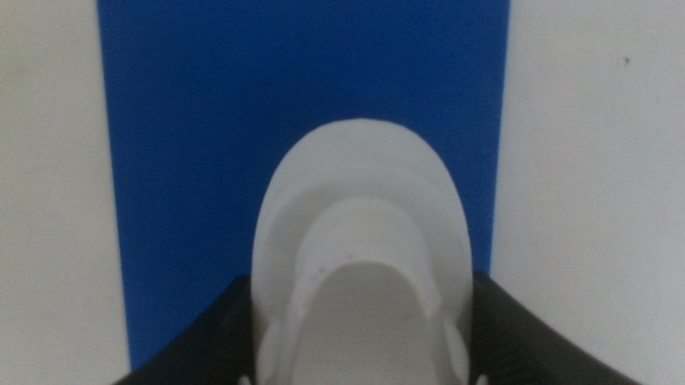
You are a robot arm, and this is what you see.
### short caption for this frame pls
Rounded white object over a blue rectangle

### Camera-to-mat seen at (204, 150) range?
Around 5.3 inches

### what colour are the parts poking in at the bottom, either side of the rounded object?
They're black.

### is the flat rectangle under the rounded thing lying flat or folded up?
lying flat

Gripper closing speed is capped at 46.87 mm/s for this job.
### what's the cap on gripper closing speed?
It's capped at 46.87 mm/s.

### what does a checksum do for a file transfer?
It lets you check that the data wasn't corrupted on the way.

